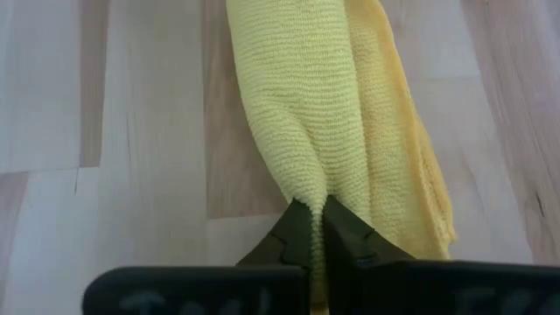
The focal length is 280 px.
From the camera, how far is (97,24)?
0.125 metres

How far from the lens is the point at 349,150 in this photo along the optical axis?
0.338 ft

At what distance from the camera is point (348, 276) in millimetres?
63

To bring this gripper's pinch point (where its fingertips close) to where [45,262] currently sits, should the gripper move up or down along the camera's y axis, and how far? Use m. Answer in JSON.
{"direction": "down", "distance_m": 0.020}

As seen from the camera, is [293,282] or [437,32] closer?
[293,282]

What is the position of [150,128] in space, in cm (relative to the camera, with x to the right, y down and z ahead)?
(-5.4, -1.3, 11.6)

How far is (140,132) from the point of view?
4.55 inches

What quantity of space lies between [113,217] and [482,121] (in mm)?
159

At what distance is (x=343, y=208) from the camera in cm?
9.3

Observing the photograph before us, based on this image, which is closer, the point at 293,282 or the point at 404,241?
the point at 293,282

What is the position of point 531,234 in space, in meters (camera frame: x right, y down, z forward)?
(0.102, 0.031, 0.114)

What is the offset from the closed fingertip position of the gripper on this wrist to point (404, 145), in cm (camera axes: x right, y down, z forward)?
(3.9, -2.4, 0.4)

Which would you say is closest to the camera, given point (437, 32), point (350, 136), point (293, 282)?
point (293, 282)

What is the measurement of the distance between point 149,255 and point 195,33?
95 millimetres

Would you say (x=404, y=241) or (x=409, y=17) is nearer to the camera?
(x=404, y=241)

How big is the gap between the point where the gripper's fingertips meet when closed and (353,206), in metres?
0.017

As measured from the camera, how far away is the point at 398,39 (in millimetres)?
131

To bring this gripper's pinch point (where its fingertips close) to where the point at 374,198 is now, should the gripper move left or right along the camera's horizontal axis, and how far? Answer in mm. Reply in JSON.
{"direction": "right", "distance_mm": 26}

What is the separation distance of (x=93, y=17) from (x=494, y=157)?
187 millimetres

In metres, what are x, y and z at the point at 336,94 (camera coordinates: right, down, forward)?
(0.021, -0.023, 0.105)

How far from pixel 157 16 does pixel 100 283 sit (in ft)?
0.416

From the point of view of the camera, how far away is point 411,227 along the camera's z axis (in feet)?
0.357

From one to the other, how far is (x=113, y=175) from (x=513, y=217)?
0.535ft

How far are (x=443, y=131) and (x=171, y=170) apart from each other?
0.115m

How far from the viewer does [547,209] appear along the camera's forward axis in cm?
11.7

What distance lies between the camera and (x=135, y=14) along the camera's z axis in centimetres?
12.7

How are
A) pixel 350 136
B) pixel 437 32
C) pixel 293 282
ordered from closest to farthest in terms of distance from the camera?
pixel 293 282 → pixel 350 136 → pixel 437 32
